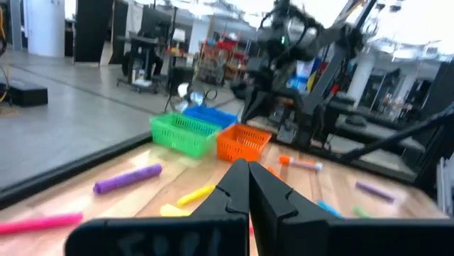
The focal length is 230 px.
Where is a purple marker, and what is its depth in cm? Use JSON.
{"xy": [104, 185], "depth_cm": 28.7}
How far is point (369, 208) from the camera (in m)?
0.387
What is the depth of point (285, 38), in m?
0.462
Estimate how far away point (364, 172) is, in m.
0.513
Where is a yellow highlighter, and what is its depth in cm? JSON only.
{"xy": [169, 210], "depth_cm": 28.7}
